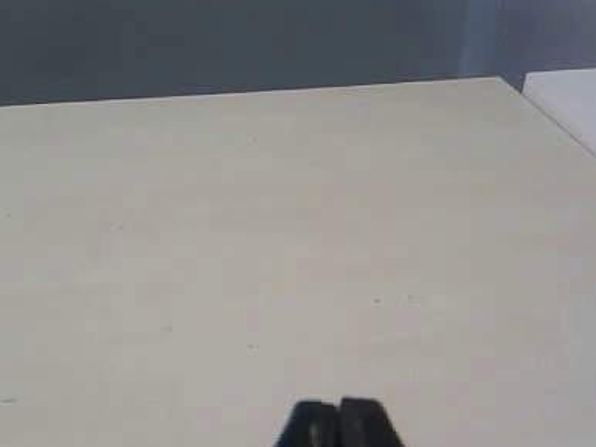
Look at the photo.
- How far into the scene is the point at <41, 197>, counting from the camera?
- 52.8 cm
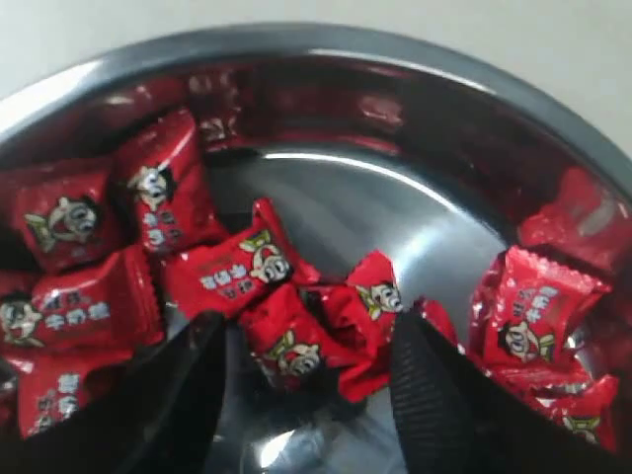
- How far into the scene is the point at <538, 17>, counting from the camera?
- 16.4 cm
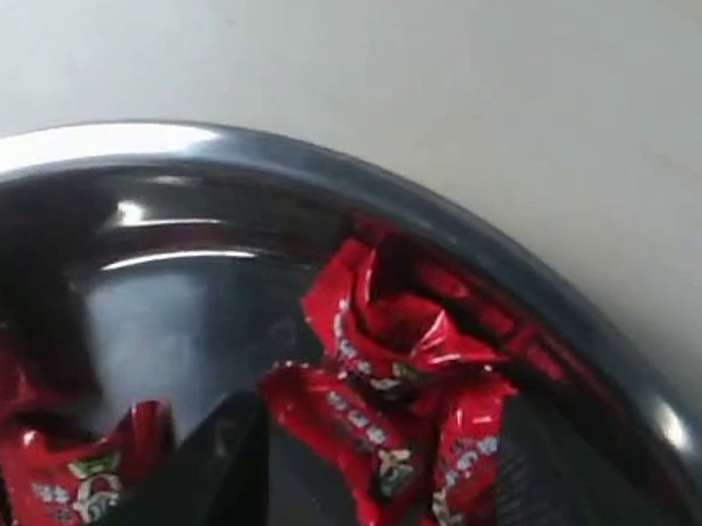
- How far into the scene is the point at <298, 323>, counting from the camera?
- 17.5 cm
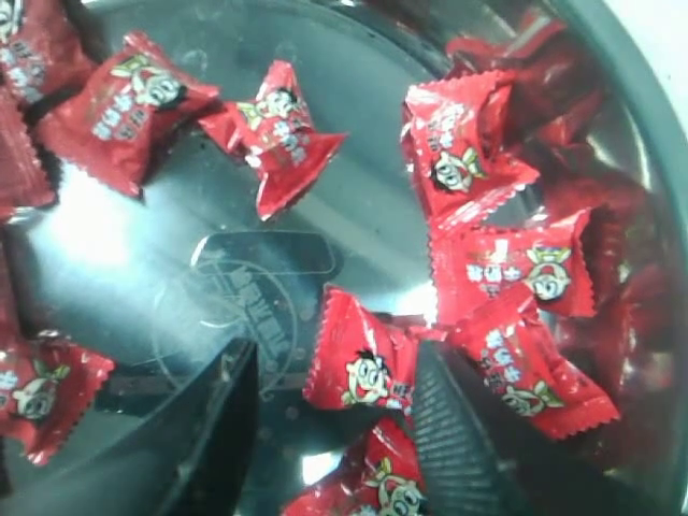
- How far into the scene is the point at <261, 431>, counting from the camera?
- 14.1 cm
